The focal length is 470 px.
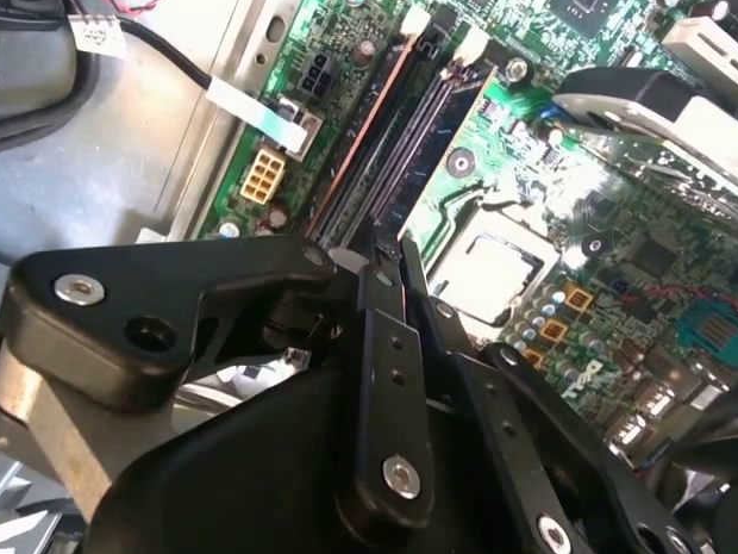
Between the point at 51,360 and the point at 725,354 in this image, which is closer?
the point at 51,360

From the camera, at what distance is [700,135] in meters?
0.12

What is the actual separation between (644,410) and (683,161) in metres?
0.18

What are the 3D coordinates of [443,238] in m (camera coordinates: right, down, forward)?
(0.032, -0.016, 0.202)

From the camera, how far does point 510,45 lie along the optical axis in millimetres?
174

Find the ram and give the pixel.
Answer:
(369,125)

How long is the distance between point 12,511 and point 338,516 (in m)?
0.12

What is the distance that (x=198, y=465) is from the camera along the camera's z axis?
5.9 cm

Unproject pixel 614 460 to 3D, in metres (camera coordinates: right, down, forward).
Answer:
(0.049, 0.037, 0.094)

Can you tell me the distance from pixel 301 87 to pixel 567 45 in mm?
101

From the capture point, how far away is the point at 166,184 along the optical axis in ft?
0.65

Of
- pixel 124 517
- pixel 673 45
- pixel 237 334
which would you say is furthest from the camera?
pixel 673 45

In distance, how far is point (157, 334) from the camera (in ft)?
0.24

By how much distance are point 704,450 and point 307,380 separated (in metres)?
0.19

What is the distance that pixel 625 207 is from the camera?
0.678 ft

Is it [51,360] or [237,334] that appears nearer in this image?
[51,360]

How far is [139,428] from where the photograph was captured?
6.6 centimetres

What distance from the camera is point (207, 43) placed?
7.03 inches
